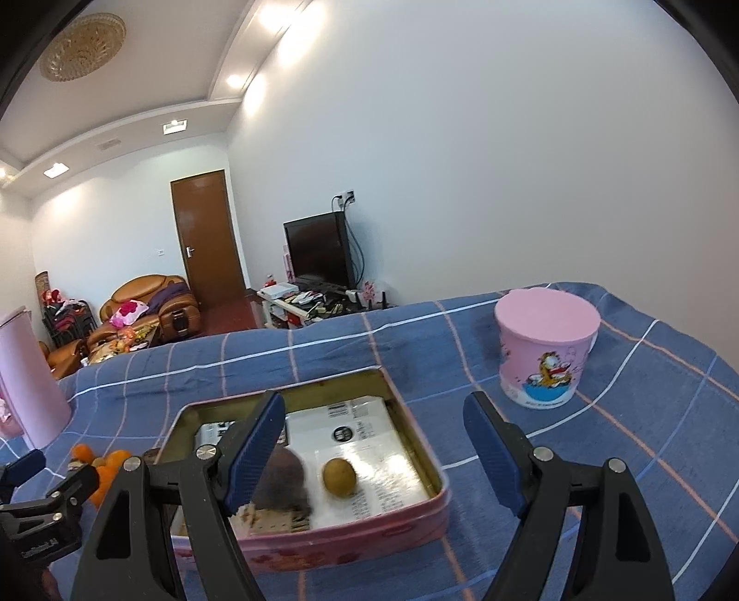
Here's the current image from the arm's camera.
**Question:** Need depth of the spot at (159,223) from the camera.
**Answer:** approximately 311.2 cm

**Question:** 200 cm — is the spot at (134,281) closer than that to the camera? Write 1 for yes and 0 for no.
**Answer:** 0

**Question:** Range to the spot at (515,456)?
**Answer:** approximately 6.8 cm

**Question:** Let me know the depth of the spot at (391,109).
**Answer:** approximately 110.0 cm

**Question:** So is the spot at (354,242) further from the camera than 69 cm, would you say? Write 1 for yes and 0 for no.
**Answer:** 1

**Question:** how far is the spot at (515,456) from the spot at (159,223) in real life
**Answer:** approximately 461.9 cm

